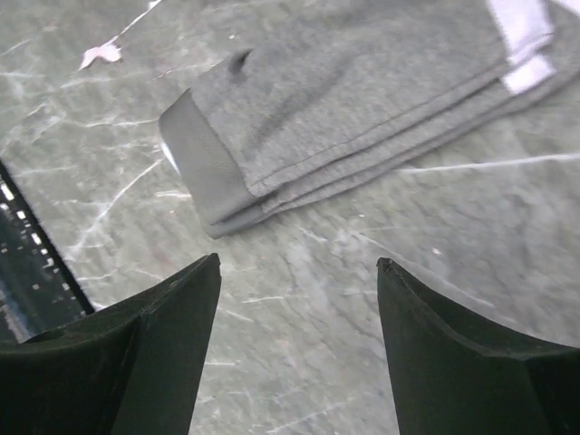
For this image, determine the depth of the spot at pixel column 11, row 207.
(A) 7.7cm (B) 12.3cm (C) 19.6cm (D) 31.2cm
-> D
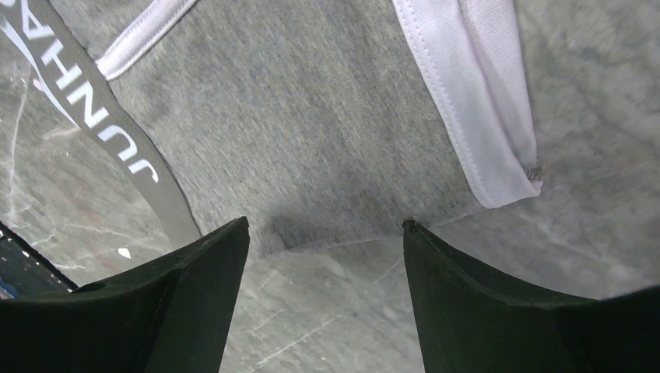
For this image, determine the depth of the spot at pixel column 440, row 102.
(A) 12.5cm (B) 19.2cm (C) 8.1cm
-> A
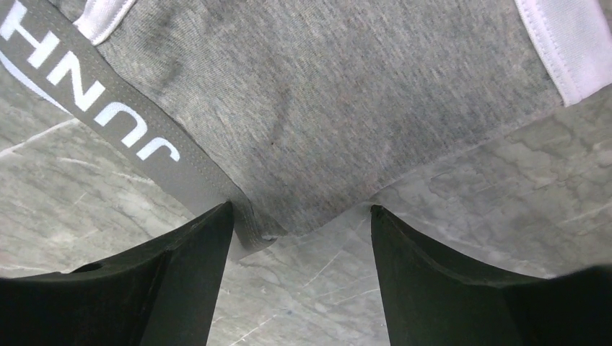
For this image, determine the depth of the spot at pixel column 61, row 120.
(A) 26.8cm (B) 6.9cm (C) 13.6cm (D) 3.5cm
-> C
